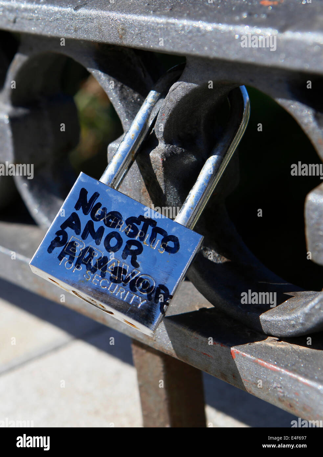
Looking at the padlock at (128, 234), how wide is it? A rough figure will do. 2 in wide.
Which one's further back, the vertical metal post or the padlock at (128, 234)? The vertical metal post.
